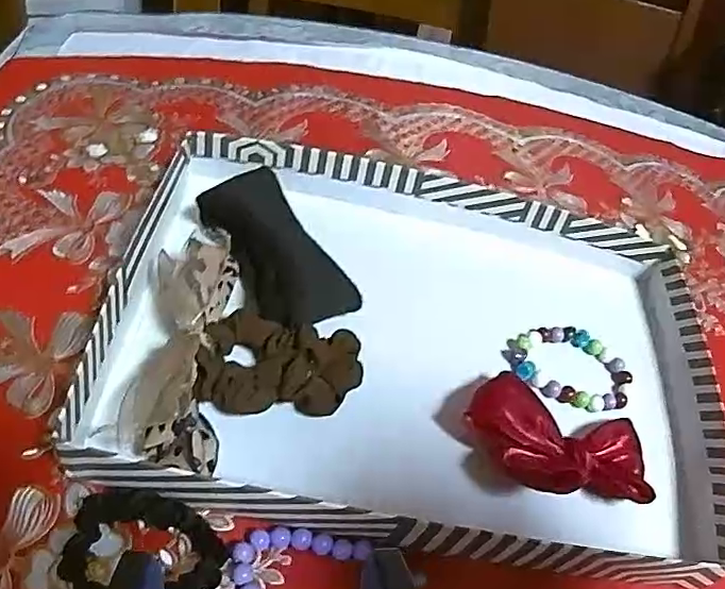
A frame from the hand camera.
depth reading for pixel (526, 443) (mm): 299
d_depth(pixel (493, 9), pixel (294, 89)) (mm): 390
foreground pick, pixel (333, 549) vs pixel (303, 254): pixel (333, 549)
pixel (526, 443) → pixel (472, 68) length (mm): 427
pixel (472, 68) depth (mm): 610
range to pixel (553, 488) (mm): 283
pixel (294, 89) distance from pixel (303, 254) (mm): 229
